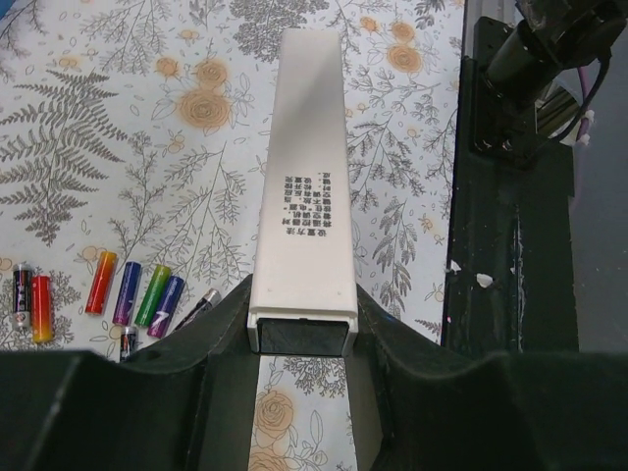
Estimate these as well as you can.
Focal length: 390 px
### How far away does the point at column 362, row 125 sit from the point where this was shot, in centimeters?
~36.2 cm.

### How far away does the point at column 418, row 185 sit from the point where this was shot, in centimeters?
~34.8 cm.

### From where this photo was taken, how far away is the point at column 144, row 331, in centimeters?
~25.9 cm.

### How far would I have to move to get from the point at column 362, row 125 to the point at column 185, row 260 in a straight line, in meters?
~0.204 m.

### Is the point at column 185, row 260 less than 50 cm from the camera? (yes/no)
Yes.

